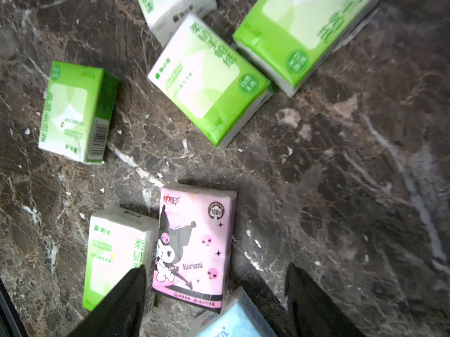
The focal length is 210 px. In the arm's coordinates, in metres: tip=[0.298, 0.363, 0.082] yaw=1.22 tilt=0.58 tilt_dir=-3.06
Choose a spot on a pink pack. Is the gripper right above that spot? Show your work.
Pink pack: pixel (192, 246)
Where the gripper would land: (234, 239)
Gap right in the picture: about -0.026 m
Gap up in the picture: about -0.003 m
Picture right, in the arm's axes = (cos(yaw), sin(yaw)) = (cos(1.22), sin(1.22)) = (0.344, 0.939)
Picture up, in the arm's axes = (-sin(yaw), cos(yaw)) = (-0.939, 0.344)
Move = gap right * picture right + gap up * picture up = -0.026 * (0.344, 0.939) + (-0.003) * (-0.939, 0.344) = (-0.006, -0.025) m
Goal = tip + move = (0.298, 0.363) + (-0.006, -0.025) = (0.292, 0.338) m
Distance to move = sqrt((-0.006)^2 + (-0.025)^2) = 0.026 m
Lined up (within 0.02 m)? 0.026 >= 0.02, so no
